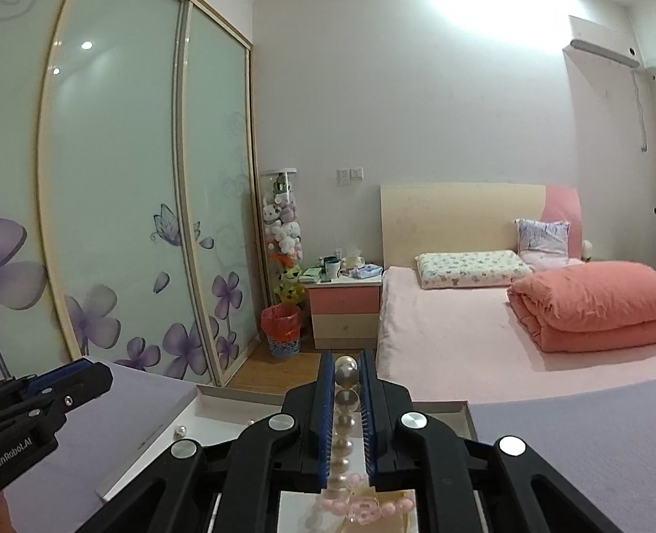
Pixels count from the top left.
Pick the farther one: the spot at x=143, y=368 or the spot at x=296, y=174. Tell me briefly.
The spot at x=296, y=174 lies farther out.
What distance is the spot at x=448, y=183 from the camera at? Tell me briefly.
About 197 cm from the camera.
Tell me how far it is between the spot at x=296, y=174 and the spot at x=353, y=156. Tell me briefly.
Roughly 43 cm in a straight line.
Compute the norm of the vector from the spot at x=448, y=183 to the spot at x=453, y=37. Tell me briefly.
115 cm or so.
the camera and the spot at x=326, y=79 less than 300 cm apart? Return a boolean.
true
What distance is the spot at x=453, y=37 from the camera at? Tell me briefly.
175 cm, roughly.
